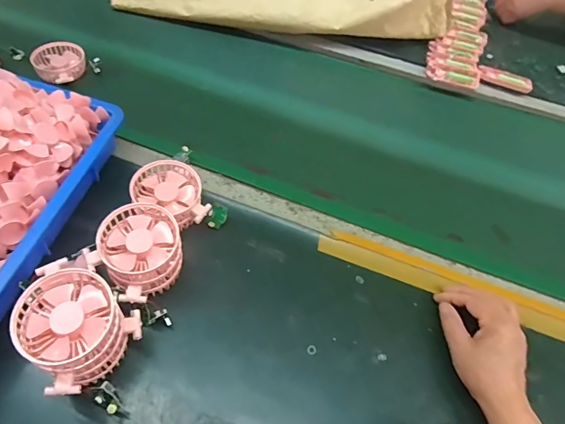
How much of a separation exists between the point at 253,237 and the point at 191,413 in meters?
0.22

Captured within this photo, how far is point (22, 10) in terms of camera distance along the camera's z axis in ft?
2.48

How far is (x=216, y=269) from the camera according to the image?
0.50 m

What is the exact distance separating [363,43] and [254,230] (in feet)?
1.65

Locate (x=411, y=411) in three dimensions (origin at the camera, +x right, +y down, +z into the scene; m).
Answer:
(0.130, 0.208, 0.448)

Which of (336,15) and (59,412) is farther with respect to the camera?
(336,15)

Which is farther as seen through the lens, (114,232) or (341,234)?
(341,234)

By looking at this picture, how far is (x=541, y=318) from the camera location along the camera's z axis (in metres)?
0.53

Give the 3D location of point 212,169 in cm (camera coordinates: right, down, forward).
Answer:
(-10.8, -6.4, 58.8)

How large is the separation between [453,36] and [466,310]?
0.65 metres

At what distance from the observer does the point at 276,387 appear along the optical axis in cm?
43.8

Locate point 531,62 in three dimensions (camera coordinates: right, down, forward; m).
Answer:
(0.491, -0.302, 0.876)

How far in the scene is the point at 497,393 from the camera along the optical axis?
42.5 cm

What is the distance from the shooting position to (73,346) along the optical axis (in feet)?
1.12

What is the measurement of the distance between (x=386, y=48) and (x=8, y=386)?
0.84 meters

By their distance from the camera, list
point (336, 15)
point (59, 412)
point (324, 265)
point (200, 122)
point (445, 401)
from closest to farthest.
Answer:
1. point (59, 412)
2. point (445, 401)
3. point (324, 265)
4. point (200, 122)
5. point (336, 15)

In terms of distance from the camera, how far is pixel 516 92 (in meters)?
0.80

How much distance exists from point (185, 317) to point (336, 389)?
184 mm

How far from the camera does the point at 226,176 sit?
58.6 cm

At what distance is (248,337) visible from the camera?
18.23 inches

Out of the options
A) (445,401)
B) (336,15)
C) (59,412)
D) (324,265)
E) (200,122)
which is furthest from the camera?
(336,15)

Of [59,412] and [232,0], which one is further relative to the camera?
[232,0]

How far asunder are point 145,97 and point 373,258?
0.46 meters
